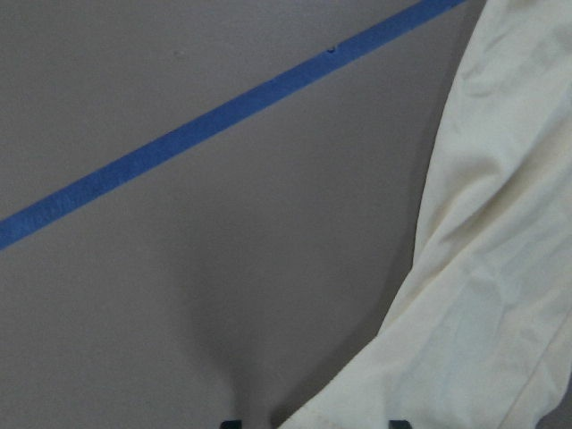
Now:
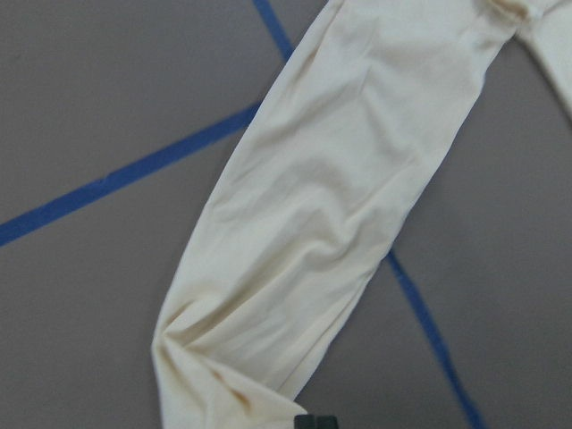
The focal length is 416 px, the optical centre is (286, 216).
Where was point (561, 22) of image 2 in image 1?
out of view
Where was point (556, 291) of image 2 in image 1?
out of view
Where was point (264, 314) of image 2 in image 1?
[540, 209]
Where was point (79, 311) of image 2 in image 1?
[323, 201]
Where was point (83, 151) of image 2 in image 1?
[313, 16]
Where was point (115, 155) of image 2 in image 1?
[347, 21]
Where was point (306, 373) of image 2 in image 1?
out of view
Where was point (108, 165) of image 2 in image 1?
[341, 33]
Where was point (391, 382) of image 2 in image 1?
out of view
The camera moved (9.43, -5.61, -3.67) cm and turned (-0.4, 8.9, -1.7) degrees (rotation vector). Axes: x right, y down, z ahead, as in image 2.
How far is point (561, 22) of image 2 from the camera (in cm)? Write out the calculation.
Match in image 1: out of view, so can't triangulate
Estimated depth ≈ 34.8 cm
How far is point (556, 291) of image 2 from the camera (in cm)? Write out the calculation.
Match in image 1: out of view, so can't triangulate
Estimated depth ≈ 31.1 cm
